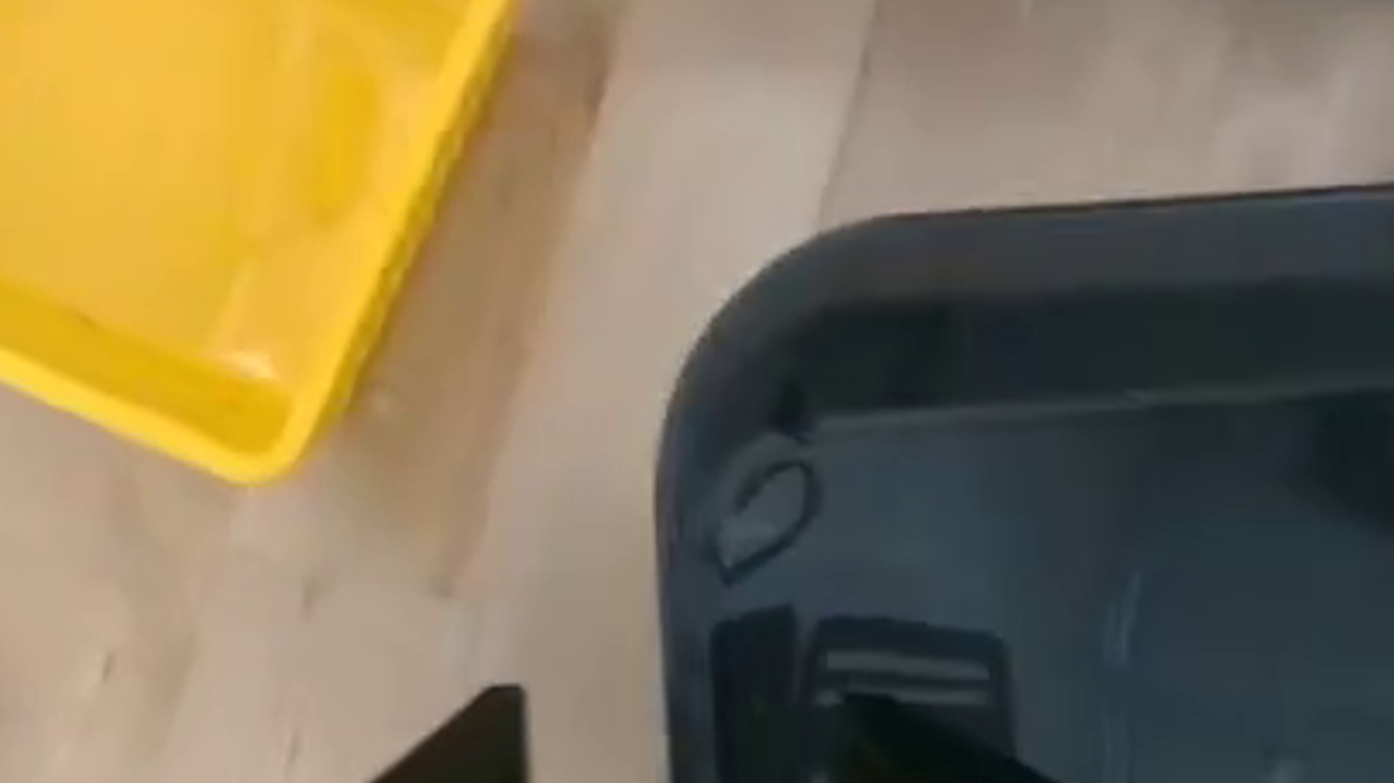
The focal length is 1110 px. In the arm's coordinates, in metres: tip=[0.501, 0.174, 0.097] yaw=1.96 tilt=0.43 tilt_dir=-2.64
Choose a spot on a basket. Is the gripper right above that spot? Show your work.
Basket: at (66, 132)
Going straight down, the gripper lands at: (672, 676)
Gap right in the image ~ -0.118 m
Gap up in the image ~ 0.103 m
Image right, in the arm's axes = (cos(yaw), sin(yaw)) = (cos(1.96), sin(1.96)) = (-0.379, 0.925)
Image up, in the arm's axes = (-sin(yaw), cos(yaw)) = (-0.925, -0.379)
Move = gap right * image right + gap up * image up = -0.118 * (-0.379, 0.925) + 0.103 * (-0.925, -0.379) = (-0.051, -0.148) m
Target = tip + move = (0.501, 0.174) + (-0.051, -0.148) = (0.450, 0.026) m
Distance to move = sqrt((-0.051)**2 + (-0.148)**2) = 0.157 m
Lined up (within 0.02 m)? 0.157 >= 0.02, so no
